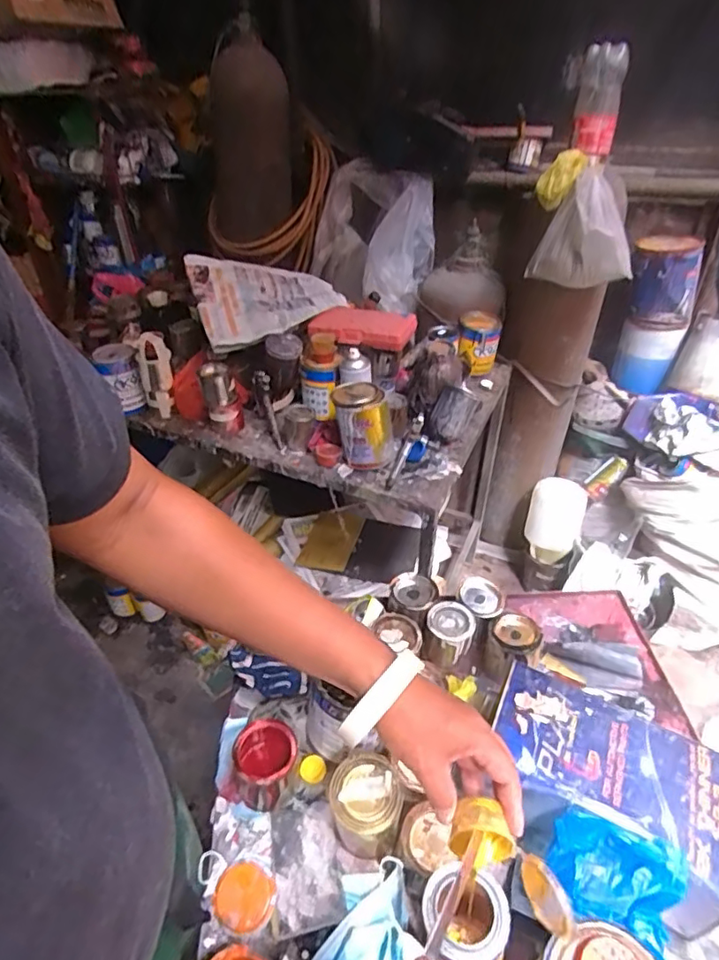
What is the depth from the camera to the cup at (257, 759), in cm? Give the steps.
Edge pixels: (279, 721), (241, 802)
Physical size across the line of sight ≈ 10.4 cm
Size in pixels = √((279 - 241)² + (802 - 721)²) = 89 px
Focal length ≈ 560 px
Depth = focal length · physical size / size in pixels = 560 · 10.4 / 89 = 65.4 cm
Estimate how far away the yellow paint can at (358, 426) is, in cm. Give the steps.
Edge pixels: (356, 382), (372, 469)
Physical size across the line of sight ≈ 17.4 cm
Size in pixels = √((372 - 356)² + (469 - 382)²) = 88 px
Depth = focal length · physical size / size in pixels = 560 · 17.4 / 88 = 110.7 cm
